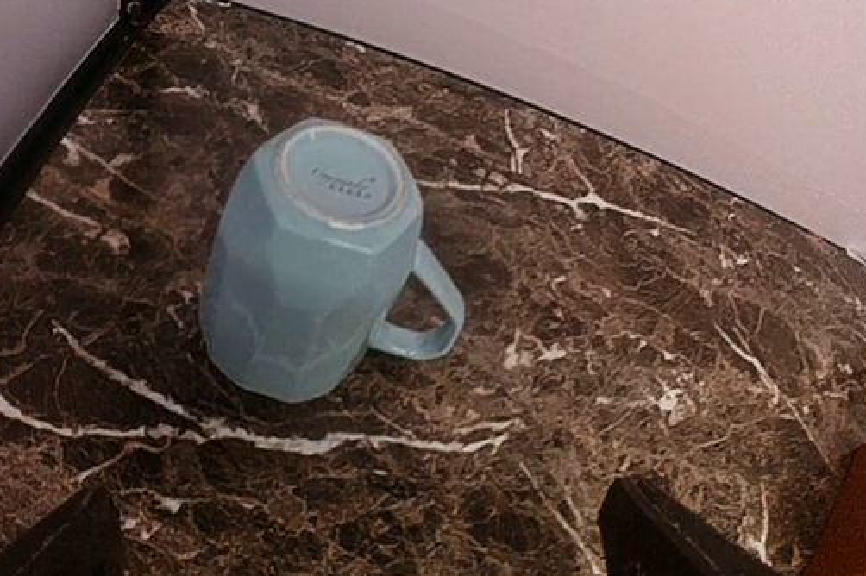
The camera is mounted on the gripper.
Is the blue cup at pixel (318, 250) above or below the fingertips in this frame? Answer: Above
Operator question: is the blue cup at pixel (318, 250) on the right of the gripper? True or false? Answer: False
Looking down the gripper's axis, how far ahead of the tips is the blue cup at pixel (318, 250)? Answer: 10.6 centimeters
